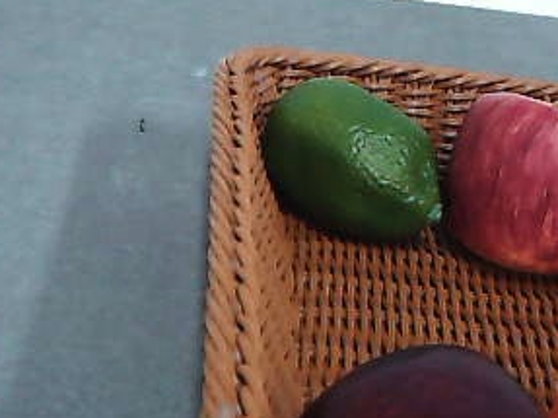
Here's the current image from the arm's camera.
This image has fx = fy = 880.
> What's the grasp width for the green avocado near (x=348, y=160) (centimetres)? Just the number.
5.7
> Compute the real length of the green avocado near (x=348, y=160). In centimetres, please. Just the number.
8.3
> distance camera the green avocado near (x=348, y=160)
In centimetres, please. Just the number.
35.0
